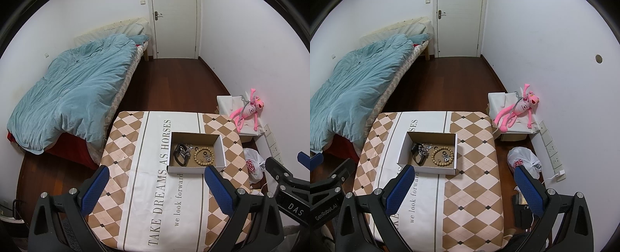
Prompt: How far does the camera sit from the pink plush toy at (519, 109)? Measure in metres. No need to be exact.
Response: 0.84

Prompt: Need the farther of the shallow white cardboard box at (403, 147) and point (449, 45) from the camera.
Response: point (449, 45)

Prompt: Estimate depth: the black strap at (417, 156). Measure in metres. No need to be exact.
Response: 0.40

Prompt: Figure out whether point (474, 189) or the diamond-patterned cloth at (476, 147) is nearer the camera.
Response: point (474, 189)

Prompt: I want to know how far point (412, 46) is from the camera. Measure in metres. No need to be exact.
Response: 1.06

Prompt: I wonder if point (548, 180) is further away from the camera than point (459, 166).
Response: yes

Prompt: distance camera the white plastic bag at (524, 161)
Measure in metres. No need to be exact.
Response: 0.70

